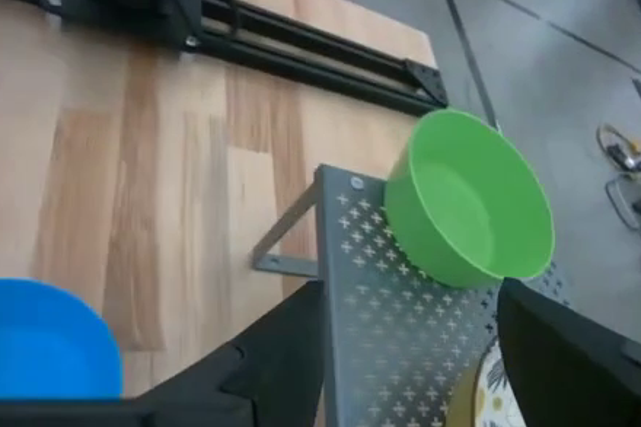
- Which ways, and how much each, should the gripper shift so its fingertips land on the blue mini bowl at (3, 338), in cm?
- Approximately 22.5 cm left, 10.9 cm down and 13.6 cm forward.
- how far forward must the claw go to be level with the green mini bowl at (466, 203)
Measure in cm.
- That'd be 21.7 cm.
- In which lateral direction, left or right, does the green mini bowl at (466, 203) sit relative to the gripper?
- Right, that's it.
